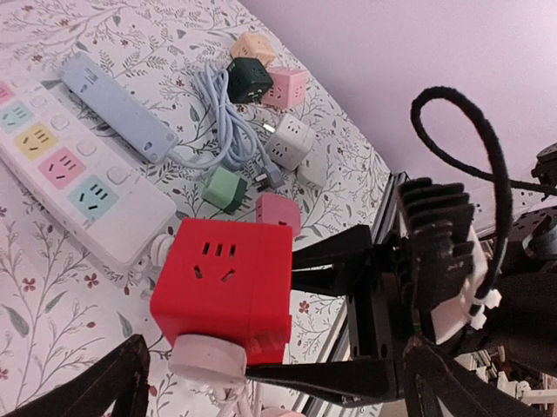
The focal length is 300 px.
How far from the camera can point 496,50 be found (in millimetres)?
482

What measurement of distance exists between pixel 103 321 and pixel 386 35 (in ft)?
2.464

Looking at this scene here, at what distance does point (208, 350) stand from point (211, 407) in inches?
8.03

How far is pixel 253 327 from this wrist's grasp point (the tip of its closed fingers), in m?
0.021

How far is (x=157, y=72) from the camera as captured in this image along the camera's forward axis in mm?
382

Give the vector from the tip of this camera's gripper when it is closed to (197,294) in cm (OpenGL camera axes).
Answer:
(-3.3, 1.5, -2.7)

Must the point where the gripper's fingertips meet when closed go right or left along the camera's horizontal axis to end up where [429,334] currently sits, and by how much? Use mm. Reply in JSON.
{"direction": "right", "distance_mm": 80}

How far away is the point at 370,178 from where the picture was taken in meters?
0.629

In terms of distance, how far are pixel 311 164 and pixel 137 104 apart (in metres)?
0.300

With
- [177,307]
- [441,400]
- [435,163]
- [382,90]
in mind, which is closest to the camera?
[441,400]

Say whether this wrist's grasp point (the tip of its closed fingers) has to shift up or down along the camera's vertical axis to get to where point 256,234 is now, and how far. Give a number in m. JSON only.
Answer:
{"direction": "up", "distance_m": 0.038}

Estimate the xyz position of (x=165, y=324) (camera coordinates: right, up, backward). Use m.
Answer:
(-0.049, -0.054, -0.119)

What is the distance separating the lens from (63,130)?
225 millimetres

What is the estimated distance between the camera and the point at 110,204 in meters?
0.227

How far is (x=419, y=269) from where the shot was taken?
92 mm

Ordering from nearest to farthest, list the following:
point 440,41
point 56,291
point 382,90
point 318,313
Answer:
point 56,291, point 318,313, point 440,41, point 382,90

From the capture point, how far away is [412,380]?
0.274ft

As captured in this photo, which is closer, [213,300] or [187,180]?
[213,300]

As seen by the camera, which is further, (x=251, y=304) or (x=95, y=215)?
(x=95, y=215)

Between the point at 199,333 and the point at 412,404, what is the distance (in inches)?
3.62

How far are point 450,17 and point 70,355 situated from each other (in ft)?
2.774

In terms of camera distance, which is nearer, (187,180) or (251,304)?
(251,304)

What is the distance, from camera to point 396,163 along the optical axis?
0.772 meters

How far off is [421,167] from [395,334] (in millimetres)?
724

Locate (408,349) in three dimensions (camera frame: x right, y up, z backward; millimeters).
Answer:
(48, -52, -91)

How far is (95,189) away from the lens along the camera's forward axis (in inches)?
8.80

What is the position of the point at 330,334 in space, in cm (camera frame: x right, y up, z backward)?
(7.6, -18.2, -38.6)
